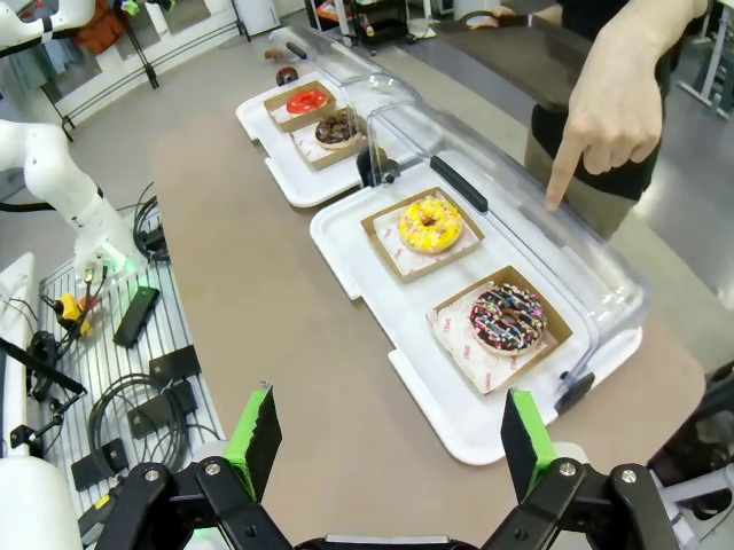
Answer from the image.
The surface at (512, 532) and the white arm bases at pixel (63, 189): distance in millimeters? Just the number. 936
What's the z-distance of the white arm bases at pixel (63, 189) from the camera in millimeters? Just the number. 685
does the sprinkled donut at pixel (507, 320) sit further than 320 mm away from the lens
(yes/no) Yes.
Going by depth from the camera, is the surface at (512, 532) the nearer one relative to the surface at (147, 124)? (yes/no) Yes.
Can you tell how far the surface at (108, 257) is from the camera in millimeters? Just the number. 866
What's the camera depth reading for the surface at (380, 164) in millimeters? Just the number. 643
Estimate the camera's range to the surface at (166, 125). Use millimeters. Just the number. 2751
